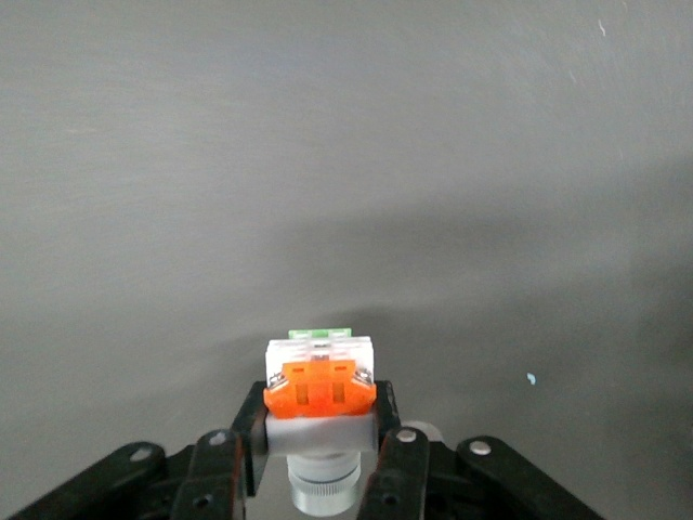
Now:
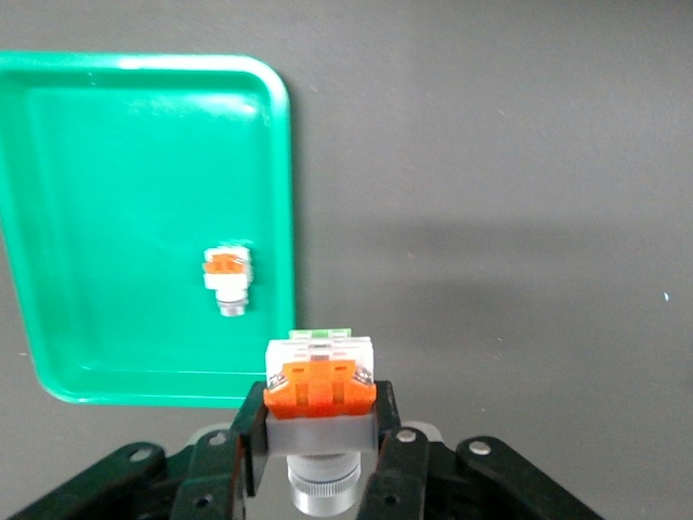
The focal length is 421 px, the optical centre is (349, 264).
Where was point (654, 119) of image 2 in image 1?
[380, 78]
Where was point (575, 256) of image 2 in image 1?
hidden
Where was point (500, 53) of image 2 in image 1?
[35, 22]
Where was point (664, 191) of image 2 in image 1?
[451, 200]
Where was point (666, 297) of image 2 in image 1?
[528, 378]
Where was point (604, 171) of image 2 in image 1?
[328, 192]
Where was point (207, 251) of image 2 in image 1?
out of view
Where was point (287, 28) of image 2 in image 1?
out of view
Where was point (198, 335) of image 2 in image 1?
out of view
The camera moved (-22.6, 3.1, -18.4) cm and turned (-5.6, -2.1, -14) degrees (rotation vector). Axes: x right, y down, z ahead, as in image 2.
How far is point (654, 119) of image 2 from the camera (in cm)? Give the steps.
Same point in image 1: (380, 78)
Lens distortion: small
With the camera's turn undone = (380, 78) rotated by (5.6, 2.1, 14) degrees = (449, 42)
Parallax in x = 449 - 654 = -205 px
Pixels from centre = 449 - 349 = 100 px
Depth = (focal length * move right - pixels from centre * move ahead) / parallax = (421 * (-22.6) - 100 * (-18.4)) / (-205) = (-9514.6 - (-1840)) / (-205) = -7674.6 / (-205) = 37.4 cm
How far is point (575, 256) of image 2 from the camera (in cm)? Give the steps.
Same point in image 1: hidden, so can't triangulate
Depth ≈ 40.7 cm
